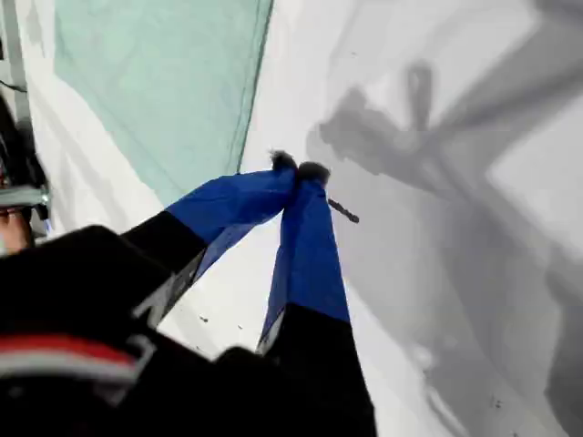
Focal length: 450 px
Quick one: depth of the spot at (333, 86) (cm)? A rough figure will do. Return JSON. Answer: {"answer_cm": 18}
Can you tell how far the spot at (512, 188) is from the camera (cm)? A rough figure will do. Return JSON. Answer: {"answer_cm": 14}
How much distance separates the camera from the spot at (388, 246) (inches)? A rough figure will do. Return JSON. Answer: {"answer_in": 7}
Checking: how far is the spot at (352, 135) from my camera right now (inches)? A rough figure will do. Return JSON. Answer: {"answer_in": 7}
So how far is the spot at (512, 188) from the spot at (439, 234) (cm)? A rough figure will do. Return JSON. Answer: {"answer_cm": 3}
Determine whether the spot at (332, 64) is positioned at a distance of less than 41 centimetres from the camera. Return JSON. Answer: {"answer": true}
